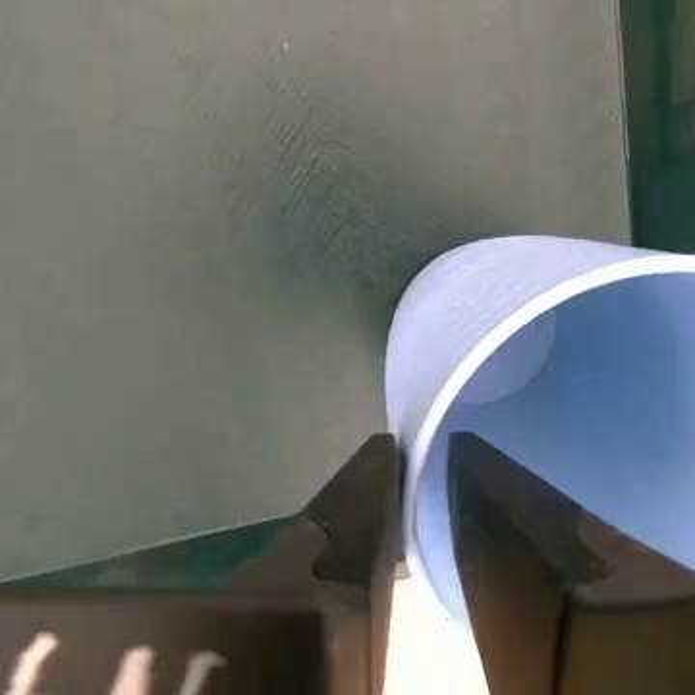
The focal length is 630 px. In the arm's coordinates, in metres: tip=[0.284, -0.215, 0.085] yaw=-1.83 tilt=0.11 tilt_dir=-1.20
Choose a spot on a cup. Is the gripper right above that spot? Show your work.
Cup: pixel (645, 416)
Where the gripper would land: (369, 335)
Error right in the image ~ 0.060 m
Error up in the image ~ -0.006 m
Image right, in the arm's axes = (cos(yaw), sin(yaw)) = (cos(-1.83), sin(-1.83)) = (-0.256, -0.967)
Image up, in the arm's axes = (-sin(yaw), cos(yaw)) = (0.967, -0.256)
Move = error right * image right + error up * image up = 0.060 * (-0.256, -0.967) + (-0.006) * (0.967, -0.256) = (-0.021, -0.056) m
New position = tip + move = (0.284, -0.215) + (-0.021, -0.056) = (0.263, -0.271) m
Length of the move = sqrt((-0.021)**2 + (-0.056)**2) = 0.060 m
Lined up (within 0.02 m)? 0.060 >= 0.02, so no
